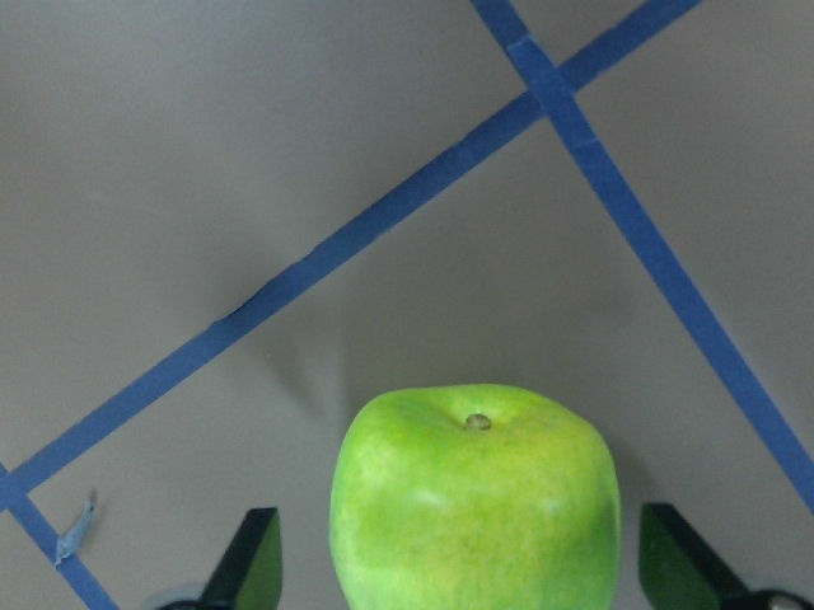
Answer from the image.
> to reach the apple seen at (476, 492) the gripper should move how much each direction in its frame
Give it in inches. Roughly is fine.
right: 0 / up: 1 / back: 1
